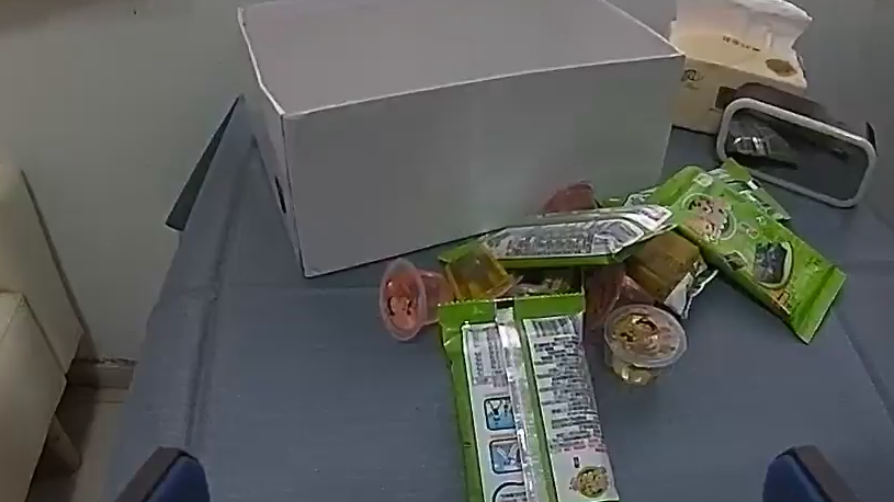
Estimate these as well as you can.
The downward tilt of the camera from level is 41 degrees.
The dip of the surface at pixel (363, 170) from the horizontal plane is 88 degrees.
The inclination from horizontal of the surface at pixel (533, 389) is 13 degrees.
